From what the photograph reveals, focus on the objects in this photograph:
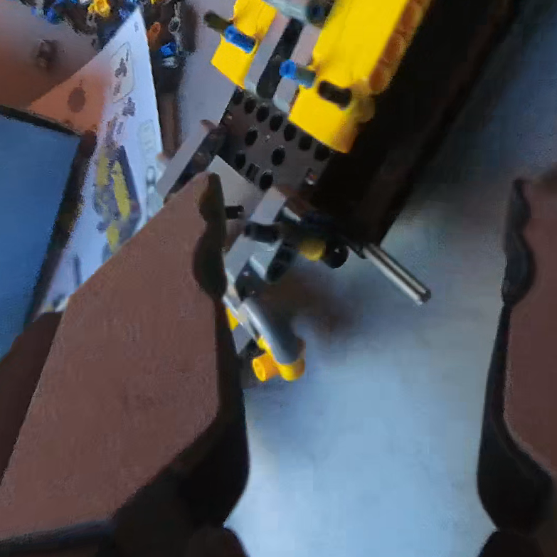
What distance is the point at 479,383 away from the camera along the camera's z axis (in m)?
0.152

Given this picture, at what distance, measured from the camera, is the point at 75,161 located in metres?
0.294

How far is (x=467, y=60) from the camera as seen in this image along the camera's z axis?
0.445 feet

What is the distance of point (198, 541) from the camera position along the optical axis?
6.4cm

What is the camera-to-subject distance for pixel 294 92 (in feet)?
0.484

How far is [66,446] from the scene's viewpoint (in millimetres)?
77

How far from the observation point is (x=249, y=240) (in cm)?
15.3
